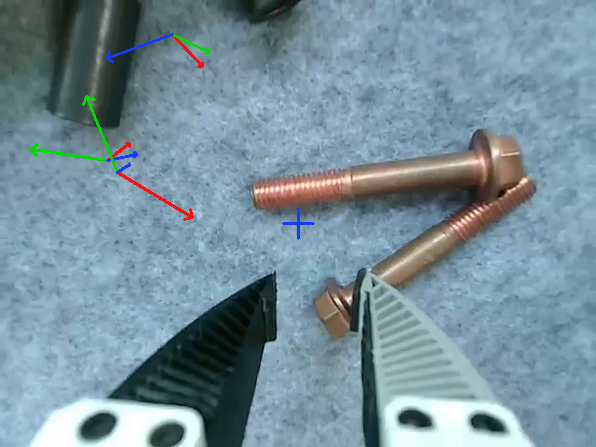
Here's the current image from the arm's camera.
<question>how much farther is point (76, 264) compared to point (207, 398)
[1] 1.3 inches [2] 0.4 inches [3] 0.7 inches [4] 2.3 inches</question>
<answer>[4] 2.3 inches</answer>
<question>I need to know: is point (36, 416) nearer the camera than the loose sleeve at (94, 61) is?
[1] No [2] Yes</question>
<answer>[1] No</answer>
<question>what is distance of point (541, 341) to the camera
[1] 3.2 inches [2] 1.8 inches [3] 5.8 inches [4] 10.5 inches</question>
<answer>[3] 5.8 inches</answer>
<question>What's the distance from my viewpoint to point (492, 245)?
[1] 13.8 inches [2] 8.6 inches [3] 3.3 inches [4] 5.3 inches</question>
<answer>[4] 5.3 inches</answer>
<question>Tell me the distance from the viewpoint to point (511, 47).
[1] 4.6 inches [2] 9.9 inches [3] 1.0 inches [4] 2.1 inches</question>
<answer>[1] 4.6 inches</answer>
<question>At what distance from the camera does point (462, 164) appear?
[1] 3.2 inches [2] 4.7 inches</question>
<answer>[2] 4.7 inches</answer>
